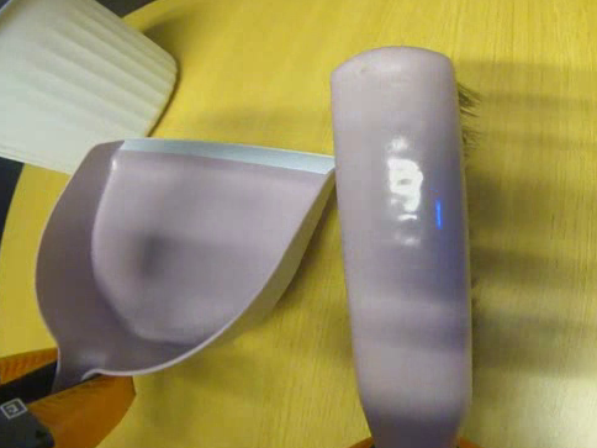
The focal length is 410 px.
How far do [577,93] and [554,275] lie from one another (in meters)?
0.132

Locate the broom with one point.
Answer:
(408, 253)

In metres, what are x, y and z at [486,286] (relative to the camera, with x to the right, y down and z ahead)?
(0.094, 0.035, 0.181)

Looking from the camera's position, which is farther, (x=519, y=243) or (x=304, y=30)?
(x=304, y=30)

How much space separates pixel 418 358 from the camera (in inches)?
3.74

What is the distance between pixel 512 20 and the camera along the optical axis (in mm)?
222

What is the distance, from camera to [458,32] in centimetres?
23.9

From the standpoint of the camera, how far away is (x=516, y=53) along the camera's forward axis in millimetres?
213

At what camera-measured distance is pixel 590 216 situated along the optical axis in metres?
0.163

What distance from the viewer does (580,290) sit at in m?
0.155

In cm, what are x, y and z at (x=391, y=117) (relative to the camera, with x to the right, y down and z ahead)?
(2.2, -3.1, 9.6)

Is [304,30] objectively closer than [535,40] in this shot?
No

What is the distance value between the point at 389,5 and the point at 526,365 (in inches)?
12.38

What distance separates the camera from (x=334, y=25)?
0.294 metres

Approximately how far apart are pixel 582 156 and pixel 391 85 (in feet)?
0.491

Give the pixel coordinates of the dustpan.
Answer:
[172,249]

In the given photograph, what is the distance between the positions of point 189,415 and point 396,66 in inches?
10.95

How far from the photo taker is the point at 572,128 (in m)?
0.181
